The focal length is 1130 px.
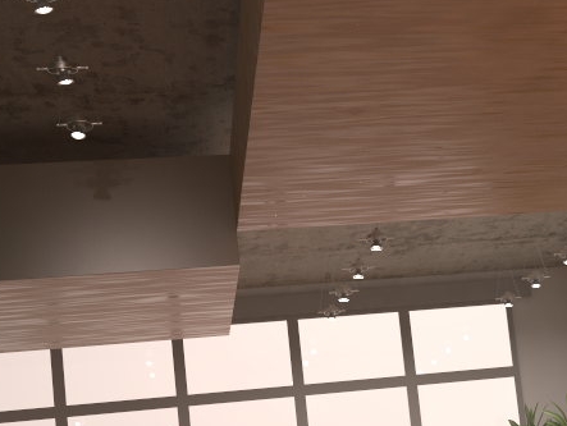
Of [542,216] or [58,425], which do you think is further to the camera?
[58,425]

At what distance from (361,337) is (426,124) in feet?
19.4

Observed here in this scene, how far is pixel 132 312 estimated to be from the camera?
22.0ft

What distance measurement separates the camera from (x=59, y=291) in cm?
597

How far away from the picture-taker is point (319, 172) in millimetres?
4932

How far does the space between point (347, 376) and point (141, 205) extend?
4.69 metres

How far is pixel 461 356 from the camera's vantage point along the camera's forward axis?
1018 cm

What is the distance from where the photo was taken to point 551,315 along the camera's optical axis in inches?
408

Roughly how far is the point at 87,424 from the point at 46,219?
4.46 metres

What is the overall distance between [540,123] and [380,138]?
2.11ft

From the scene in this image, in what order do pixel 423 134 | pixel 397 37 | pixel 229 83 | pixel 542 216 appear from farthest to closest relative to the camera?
pixel 542 216
pixel 229 83
pixel 423 134
pixel 397 37

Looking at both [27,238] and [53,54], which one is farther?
[27,238]

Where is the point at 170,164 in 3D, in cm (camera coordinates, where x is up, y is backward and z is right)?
(23, -585, -55)

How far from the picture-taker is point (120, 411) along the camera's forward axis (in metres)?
9.83

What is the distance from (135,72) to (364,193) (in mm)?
1158

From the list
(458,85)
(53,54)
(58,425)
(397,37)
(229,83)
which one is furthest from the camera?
(58,425)

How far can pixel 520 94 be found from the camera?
13.7 feet

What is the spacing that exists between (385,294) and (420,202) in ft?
15.6

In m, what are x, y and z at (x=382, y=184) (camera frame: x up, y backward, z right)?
(0.13, -5.19, 0.45)

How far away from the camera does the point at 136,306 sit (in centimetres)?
654

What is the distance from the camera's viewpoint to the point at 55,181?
5.79 metres

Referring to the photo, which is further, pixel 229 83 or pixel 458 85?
pixel 229 83

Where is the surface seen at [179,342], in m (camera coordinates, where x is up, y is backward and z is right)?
(-1.14, -10.03, -0.91)
